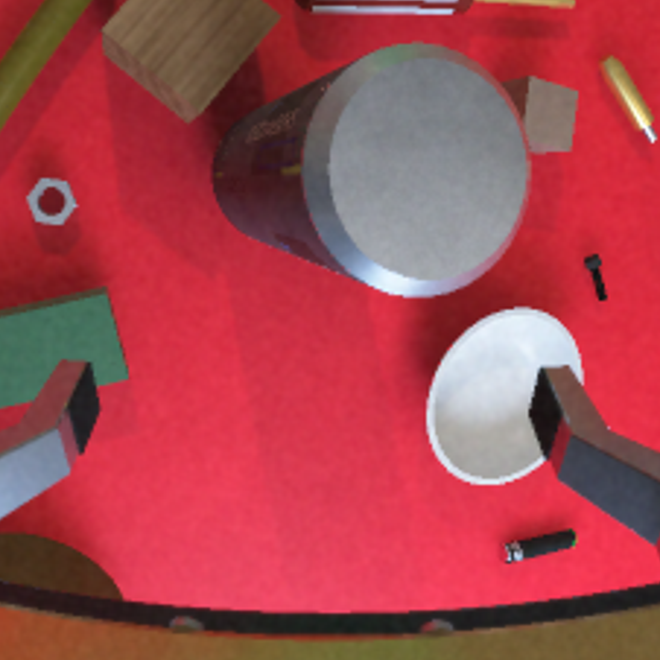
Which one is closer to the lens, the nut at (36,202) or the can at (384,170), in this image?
the can
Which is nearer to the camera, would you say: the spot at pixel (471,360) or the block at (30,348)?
the block at (30,348)
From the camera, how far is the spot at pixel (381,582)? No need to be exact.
311 millimeters
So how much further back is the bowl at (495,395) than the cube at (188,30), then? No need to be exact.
109 millimeters
